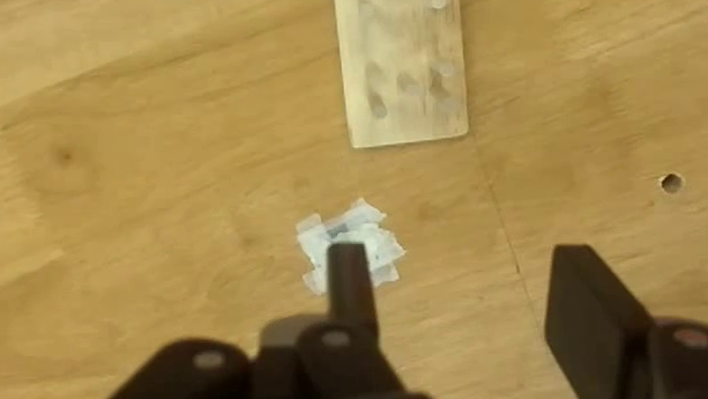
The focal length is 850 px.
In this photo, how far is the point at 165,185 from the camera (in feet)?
1.309

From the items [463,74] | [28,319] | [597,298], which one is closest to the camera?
[597,298]

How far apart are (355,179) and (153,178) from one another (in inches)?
3.78

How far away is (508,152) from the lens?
1.322 feet

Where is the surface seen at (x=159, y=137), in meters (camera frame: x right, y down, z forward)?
(-0.091, -0.029, 0.393)

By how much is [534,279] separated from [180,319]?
0.574ft

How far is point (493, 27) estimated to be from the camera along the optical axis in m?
0.388

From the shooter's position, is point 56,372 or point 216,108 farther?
point 56,372

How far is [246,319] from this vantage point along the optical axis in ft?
1.372

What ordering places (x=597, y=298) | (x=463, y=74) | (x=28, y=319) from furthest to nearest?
(x=28, y=319), (x=463, y=74), (x=597, y=298)

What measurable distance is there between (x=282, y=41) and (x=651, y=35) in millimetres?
167

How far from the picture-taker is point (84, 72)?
1.260ft

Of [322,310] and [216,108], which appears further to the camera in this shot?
[322,310]

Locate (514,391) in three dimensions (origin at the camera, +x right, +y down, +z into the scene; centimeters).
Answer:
(8.1, 9.7, 43.5)

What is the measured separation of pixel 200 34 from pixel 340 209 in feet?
0.344

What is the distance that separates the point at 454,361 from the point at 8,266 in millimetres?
225

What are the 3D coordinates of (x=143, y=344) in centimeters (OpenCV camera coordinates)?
(-10.5, 7.2, 41.9)

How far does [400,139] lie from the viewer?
0.392 m

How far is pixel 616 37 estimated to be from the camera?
0.392 m

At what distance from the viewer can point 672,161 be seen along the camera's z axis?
0.407 meters

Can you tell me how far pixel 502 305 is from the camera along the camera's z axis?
42.2 cm

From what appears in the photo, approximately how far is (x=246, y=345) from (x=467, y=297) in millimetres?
112
